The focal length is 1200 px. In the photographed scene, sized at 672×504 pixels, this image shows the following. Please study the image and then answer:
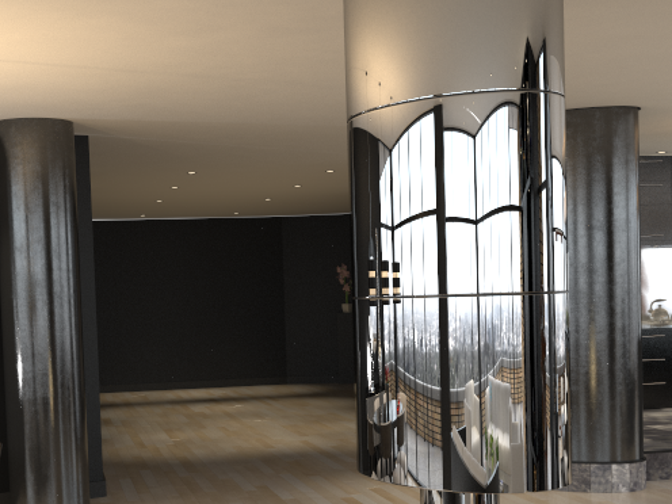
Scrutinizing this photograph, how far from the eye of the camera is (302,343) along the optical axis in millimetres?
19466

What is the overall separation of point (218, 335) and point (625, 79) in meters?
12.5

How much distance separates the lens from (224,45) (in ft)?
19.7

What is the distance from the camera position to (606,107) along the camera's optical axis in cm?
863

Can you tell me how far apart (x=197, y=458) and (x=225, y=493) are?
203cm

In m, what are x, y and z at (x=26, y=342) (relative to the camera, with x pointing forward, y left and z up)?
(8.00, 2.10, -0.61)

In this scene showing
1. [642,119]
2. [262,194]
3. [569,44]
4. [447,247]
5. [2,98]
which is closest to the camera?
[447,247]

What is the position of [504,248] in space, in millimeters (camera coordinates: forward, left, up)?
(3556, -493, 7)

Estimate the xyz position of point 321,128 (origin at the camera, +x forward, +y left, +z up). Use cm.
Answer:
(916, 11, 93)

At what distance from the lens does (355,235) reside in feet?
13.1

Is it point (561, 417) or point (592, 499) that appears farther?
point (592, 499)

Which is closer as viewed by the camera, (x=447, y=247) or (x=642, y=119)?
(x=447, y=247)

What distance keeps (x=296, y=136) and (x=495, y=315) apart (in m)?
6.17

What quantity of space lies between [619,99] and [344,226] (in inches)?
446

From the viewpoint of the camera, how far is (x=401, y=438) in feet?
12.2

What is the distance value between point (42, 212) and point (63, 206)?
0.51 feet

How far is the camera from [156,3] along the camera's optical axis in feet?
16.7

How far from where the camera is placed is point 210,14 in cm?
533

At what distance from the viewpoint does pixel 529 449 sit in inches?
139

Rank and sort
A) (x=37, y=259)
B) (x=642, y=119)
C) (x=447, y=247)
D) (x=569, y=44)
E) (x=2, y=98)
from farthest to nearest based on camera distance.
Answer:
(x=642, y=119) > (x=37, y=259) > (x=2, y=98) > (x=569, y=44) > (x=447, y=247)

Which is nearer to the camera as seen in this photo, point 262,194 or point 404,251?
point 404,251

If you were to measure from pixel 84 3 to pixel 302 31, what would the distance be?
1151mm

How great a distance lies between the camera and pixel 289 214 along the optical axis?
63.0 feet
